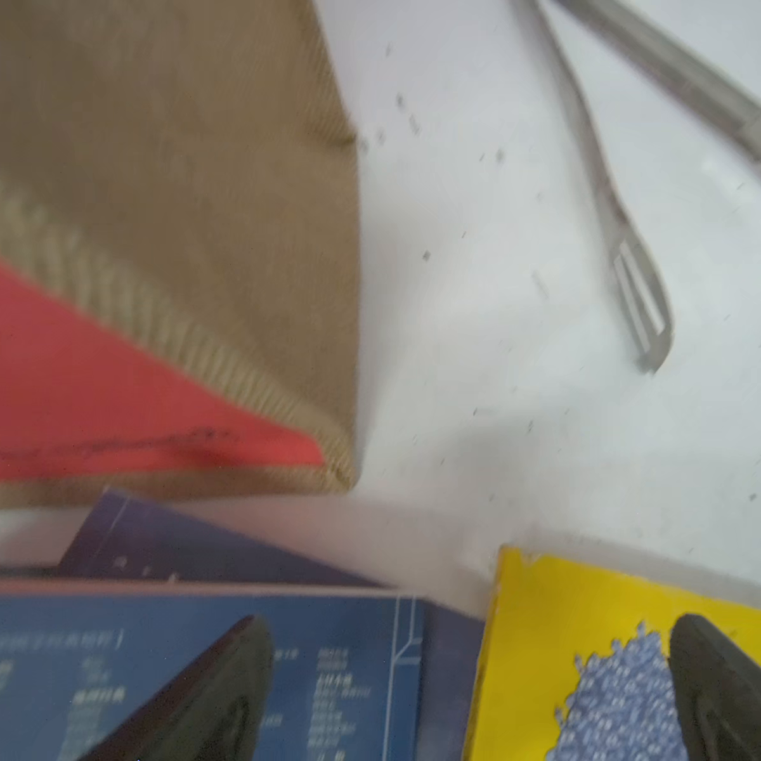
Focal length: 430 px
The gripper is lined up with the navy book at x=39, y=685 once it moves 10.3 cm to the left and 2.4 cm down.
